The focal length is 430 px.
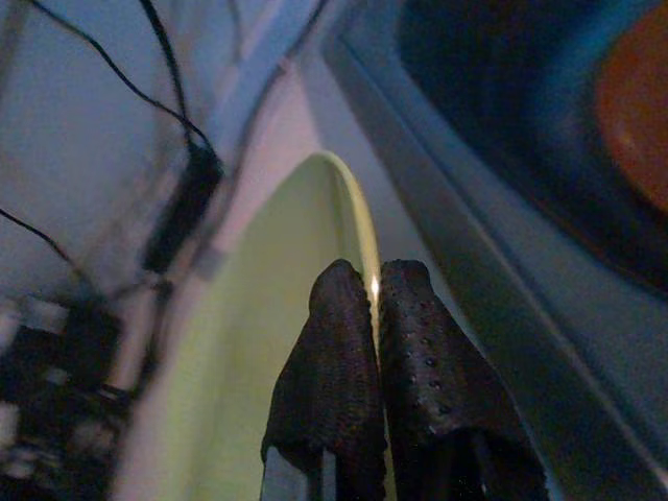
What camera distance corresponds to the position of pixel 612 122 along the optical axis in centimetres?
28.1

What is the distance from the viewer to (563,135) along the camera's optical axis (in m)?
0.30

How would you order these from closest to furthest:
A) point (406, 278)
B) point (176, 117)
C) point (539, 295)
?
point (406, 278) < point (539, 295) < point (176, 117)

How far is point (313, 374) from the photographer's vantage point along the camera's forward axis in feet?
0.21

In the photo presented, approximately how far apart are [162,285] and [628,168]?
0.39 m

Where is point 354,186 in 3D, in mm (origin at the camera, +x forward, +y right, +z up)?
(129, 6, 20)

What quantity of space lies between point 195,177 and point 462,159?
300 mm

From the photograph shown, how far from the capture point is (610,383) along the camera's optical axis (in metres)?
0.10

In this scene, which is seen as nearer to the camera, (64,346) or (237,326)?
(237,326)

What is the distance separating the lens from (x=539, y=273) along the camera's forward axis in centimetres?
12.1

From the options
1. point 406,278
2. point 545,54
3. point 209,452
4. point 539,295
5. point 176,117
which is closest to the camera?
point 406,278

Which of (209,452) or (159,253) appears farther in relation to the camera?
(159,253)

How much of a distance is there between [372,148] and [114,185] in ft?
1.07

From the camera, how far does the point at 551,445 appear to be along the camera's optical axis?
0.10 meters

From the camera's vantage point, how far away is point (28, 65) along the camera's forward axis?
338 millimetres

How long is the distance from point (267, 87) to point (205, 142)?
0.254 ft

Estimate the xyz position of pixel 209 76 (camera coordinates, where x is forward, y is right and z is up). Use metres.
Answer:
(0.387, -0.116, 0.161)

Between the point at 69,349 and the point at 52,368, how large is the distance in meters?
0.02

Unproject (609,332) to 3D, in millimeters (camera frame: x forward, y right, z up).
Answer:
(102, 66, -19)

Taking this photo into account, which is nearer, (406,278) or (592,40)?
(406,278)

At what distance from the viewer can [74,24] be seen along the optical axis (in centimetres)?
32.3

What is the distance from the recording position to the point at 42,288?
508 millimetres

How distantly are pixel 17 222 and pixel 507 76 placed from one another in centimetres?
48.0
